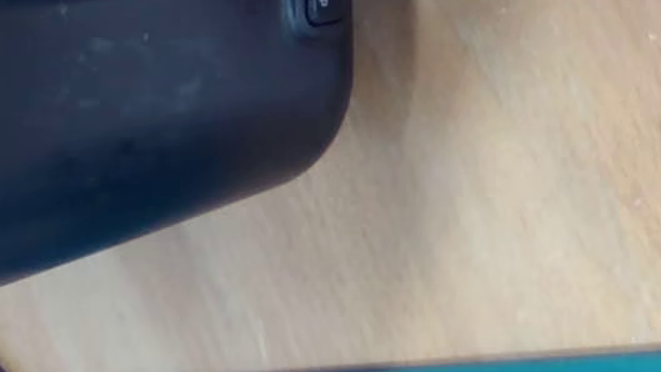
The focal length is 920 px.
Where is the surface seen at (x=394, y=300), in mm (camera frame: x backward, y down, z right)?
(-384, 48, 26)

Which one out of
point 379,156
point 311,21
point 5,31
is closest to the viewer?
point 5,31

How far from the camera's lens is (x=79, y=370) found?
557 millimetres

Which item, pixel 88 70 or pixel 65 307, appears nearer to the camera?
pixel 88 70

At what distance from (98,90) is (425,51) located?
0.139 metres

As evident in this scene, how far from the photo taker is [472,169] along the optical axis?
342 mm

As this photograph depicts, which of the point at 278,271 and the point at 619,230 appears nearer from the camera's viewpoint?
the point at 619,230

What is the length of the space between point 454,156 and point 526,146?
32 millimetres

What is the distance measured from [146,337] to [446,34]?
0.848ft

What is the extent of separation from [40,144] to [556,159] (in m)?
0.169

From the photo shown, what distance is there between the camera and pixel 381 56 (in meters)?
0.358

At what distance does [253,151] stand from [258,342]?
6.83 inches

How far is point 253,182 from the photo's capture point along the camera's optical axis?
1.021 feet

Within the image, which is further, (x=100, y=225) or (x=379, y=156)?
(x=379, y=156)

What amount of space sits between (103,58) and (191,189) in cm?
5.7

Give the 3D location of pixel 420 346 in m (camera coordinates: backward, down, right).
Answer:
(-0.381, 0.067, 0.037)

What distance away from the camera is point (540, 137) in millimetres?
320

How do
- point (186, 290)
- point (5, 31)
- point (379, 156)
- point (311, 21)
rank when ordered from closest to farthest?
point (5, 31) → point (311, 21) → point (379, 156) → point (186, 290)

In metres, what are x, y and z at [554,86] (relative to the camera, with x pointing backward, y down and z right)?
(-0.312, -0.034, 0.076)

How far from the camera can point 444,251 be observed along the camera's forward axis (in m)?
0.361

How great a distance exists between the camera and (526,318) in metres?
0.342

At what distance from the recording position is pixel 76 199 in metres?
0.252

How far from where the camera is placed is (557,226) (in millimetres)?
324
